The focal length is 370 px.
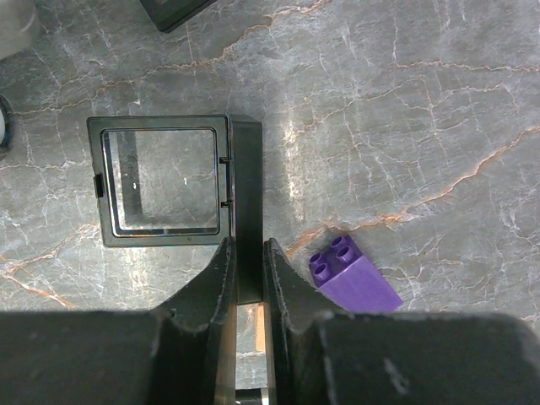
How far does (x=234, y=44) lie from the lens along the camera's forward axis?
0.192 metres

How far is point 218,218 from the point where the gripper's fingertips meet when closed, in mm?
67

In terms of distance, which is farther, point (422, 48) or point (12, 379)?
point (422, 48)

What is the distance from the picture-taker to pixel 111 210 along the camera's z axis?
0.623 feet

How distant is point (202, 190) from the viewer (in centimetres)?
21.2

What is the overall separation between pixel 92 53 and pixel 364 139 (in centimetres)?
15.6

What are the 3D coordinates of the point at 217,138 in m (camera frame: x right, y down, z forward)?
(-0.029, -0.034, 0.195)

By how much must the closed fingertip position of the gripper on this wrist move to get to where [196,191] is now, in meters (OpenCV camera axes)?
(-0.036, -0.024, 0.062)

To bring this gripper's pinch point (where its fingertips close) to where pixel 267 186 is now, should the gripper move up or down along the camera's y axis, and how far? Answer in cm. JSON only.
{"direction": "up", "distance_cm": 2.6}

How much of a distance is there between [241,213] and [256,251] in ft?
0.052

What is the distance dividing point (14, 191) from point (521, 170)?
29.8 centimetres

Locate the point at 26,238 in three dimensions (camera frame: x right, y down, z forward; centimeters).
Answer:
(-14.8, 2.2, 21.4)

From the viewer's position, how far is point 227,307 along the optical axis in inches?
3.29

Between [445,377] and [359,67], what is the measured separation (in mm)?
192

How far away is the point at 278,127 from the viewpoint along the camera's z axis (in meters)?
0.205

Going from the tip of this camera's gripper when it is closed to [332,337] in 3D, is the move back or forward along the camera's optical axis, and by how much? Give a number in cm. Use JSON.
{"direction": "back", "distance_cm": 11.2}

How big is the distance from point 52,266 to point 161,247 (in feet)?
0.228

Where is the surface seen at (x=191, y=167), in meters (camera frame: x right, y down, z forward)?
(-0.045, -0.020, 0.208)

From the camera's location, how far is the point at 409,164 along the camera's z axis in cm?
21.4

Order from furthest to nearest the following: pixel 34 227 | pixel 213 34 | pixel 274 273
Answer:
pixel 34 227 > pixel 213 34 > pixel 274 273

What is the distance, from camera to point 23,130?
0.198 m

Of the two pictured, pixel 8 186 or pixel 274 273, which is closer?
pixel 274 273

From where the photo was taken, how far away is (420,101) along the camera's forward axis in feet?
0.673

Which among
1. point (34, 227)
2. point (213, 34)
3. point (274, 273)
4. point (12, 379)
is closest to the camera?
point (12, 379)

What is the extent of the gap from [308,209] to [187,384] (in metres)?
0.170

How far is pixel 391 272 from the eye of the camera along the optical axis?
0.231m
